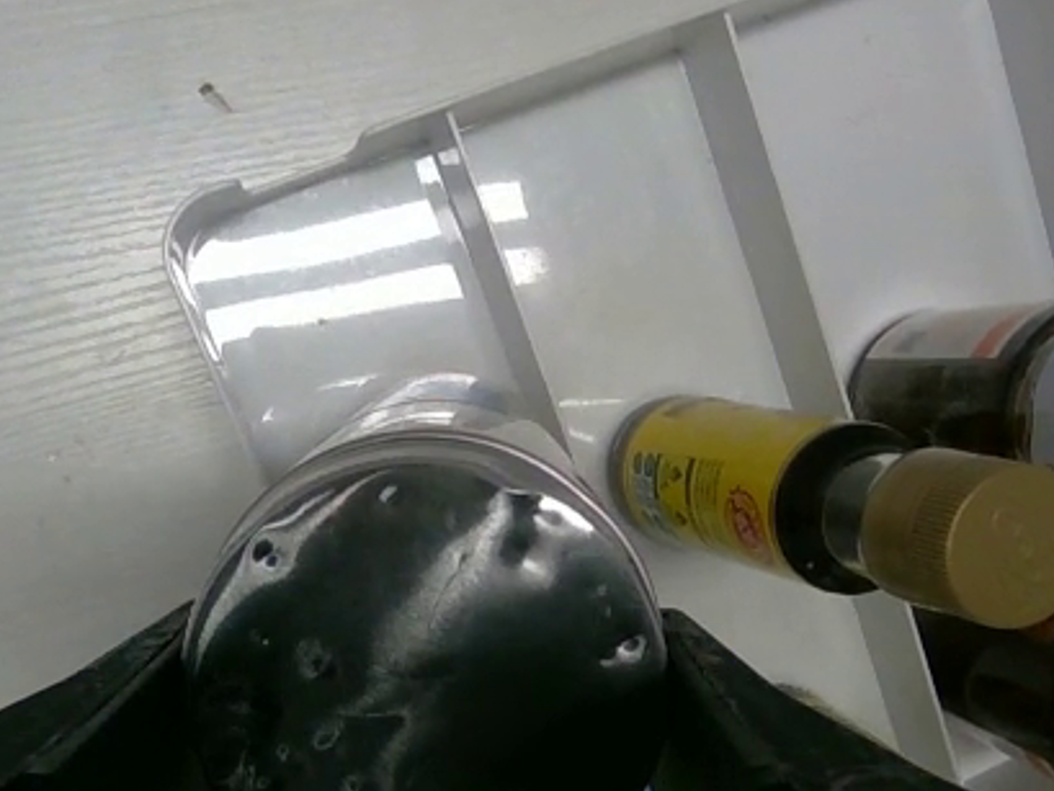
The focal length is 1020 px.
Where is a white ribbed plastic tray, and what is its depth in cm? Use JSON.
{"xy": [1047, 94], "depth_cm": 30.5}
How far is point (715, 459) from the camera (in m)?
0.240
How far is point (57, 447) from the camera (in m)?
0.280
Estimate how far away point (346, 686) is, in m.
0.119
